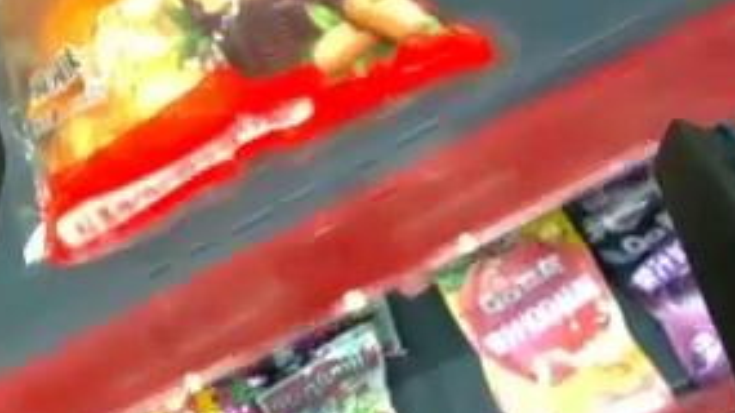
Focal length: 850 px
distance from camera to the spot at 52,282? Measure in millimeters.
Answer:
306
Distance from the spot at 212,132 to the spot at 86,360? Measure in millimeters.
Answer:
92
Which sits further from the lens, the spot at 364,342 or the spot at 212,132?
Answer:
spot at 364,342
